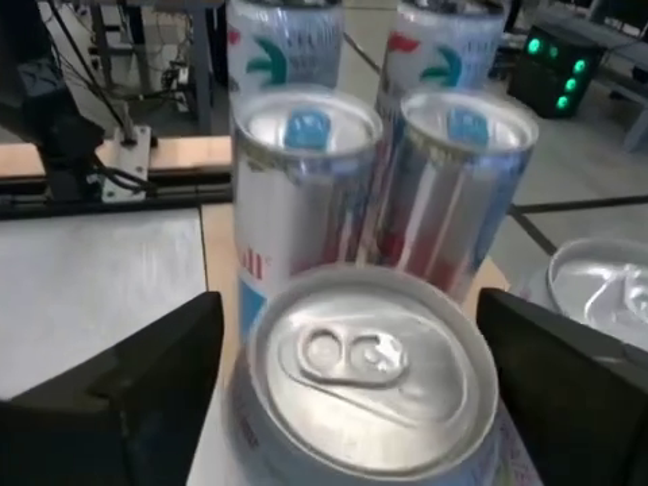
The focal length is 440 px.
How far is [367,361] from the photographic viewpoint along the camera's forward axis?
9.0 centimetres

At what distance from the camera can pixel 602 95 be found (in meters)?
3.531

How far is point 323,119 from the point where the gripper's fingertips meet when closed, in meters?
0.078

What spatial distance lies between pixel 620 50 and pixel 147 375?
3.632m

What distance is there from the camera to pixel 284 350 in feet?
0.297

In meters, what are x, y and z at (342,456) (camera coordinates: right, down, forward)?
(0.003, 0.038, 0.077)

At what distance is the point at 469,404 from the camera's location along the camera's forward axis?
0.285 feet

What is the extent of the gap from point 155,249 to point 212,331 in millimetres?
431

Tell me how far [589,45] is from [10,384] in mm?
3505

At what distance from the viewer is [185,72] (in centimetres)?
231.2

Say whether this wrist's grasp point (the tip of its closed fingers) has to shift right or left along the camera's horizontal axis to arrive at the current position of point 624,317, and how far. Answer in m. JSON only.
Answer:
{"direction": "right", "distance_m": 0.071}

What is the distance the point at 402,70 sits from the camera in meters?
0.233

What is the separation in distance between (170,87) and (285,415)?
2.534 meters

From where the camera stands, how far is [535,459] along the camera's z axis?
8.6cm

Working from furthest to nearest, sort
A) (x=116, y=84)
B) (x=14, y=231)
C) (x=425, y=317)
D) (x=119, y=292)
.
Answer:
(x=116, y=84) → (x=14, y=231) → (x=119, y=292) → (x=425, y=317)

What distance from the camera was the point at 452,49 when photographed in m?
0.217

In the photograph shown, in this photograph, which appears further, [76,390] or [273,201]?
[273,201]

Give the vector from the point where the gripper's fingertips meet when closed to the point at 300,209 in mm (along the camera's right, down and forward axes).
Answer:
(-15, -30, 40)

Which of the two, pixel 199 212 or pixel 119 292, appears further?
pixel 199 212

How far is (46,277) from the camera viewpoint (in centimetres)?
44.4

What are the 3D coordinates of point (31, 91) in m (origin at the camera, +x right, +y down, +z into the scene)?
(-0.285, -0.148, 0.412)

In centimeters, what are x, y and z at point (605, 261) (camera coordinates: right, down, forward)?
(8.1, 0.5, 12.8)

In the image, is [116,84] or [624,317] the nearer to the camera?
[624,317]

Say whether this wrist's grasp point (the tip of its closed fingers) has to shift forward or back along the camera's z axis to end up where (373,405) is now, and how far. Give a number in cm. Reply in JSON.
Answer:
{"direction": "back", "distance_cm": 2.5}

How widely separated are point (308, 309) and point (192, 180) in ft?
1.713

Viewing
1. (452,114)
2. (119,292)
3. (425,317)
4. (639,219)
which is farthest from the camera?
(639,219)

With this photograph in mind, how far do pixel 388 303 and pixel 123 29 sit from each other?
123.94 inches
